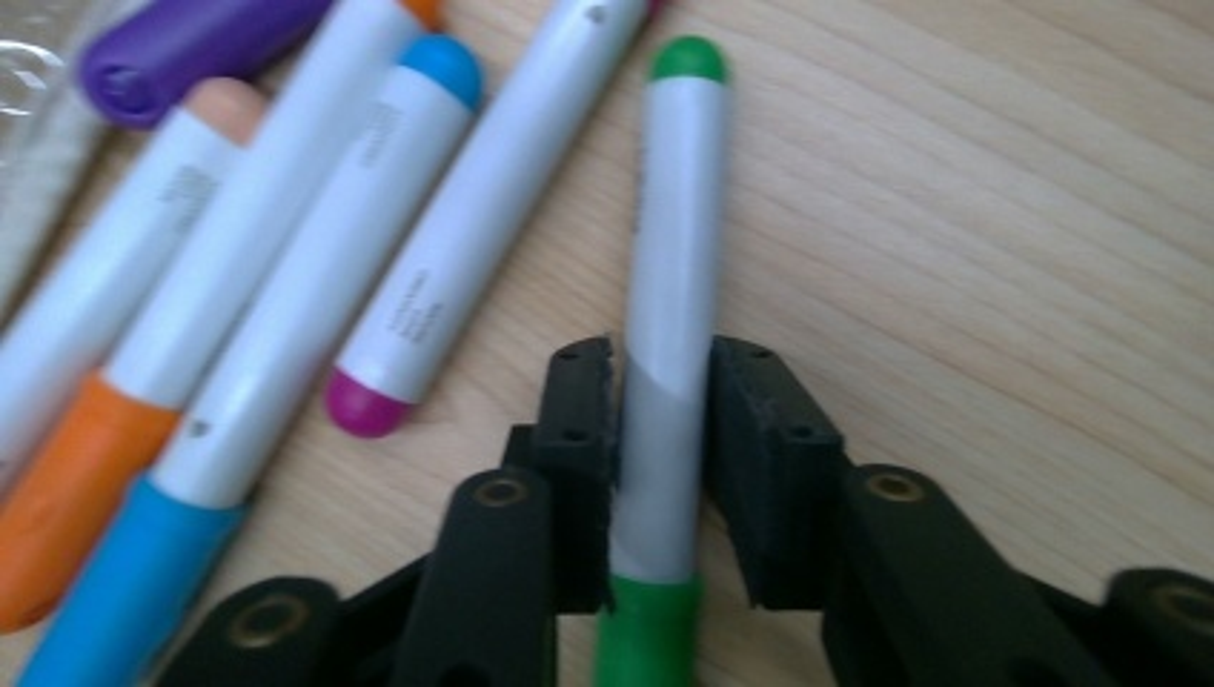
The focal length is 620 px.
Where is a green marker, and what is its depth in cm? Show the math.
Pixel: (645, 631)
Edge pixels: (628, 360), (705, 366)
Size in pixels = √((705 - 628)² + (366 - 360)²) = 77 px
True size ≈ 1.1 cm
Depth = focal length · true size / size in pixels = 620 · 1.1 / 77 = 8.9 cm
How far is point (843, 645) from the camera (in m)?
0.070
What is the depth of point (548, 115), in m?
0.103
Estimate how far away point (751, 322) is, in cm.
11.2
